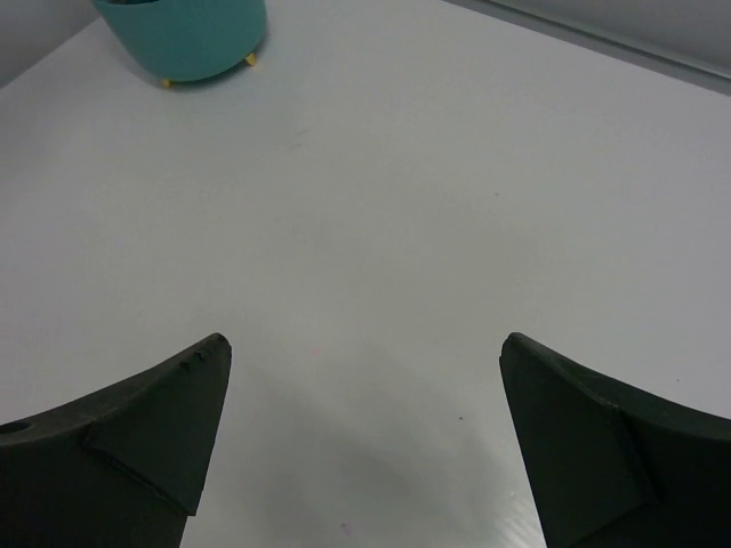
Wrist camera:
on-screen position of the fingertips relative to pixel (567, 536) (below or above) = above
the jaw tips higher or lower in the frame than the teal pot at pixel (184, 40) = lower
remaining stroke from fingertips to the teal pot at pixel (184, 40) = 34.2 cm
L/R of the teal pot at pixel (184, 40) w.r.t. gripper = left
